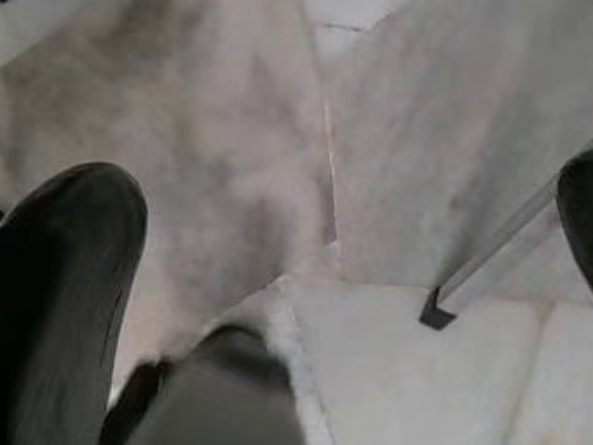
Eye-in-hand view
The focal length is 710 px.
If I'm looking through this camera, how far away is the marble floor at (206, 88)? around 58.6 centimeters
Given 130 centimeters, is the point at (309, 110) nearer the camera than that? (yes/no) yes
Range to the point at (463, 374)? around 62.6 centimeters
